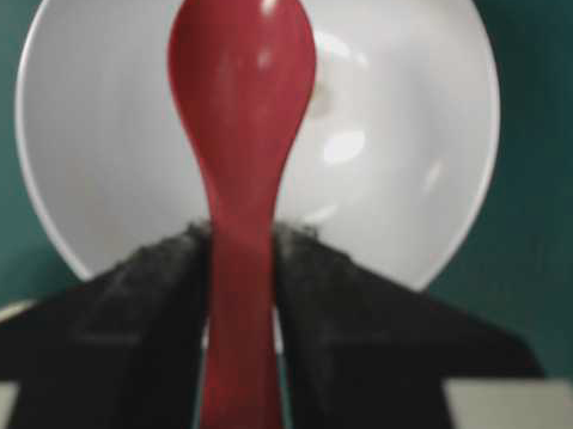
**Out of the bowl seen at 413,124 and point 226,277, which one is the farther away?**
the bowl seen at 413,124

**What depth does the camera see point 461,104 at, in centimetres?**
26.0 cm

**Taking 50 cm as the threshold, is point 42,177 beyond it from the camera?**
no

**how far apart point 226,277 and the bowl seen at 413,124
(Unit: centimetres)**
14.3 cm

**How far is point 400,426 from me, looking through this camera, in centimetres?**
7.5 cm

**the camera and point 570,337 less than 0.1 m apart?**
no

